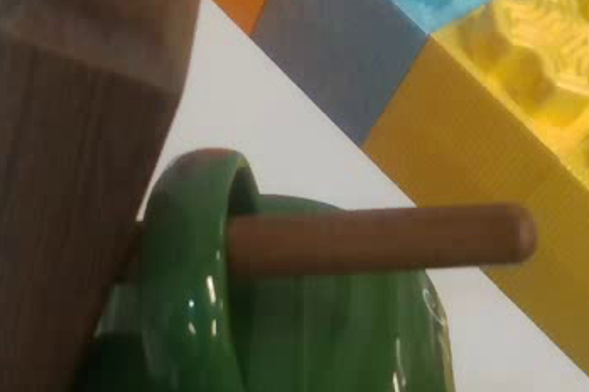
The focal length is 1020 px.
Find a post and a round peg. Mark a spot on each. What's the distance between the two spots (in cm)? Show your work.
Post: at (49, 242), depth ≈ 13.9 cm
Round peg: at (387, 237), depth ≈ 14.5 cm
Gap across the image ≈ 4.6 cm
Depth gap = 14.5 - 13.9 = 0.6 cm
Total distance = √(gap across the image² + depth gap²) = √(4.6² + 0.6²) = 4.6 cm
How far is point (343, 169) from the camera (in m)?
0.57
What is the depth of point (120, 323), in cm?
17.3
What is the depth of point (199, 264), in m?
0.14
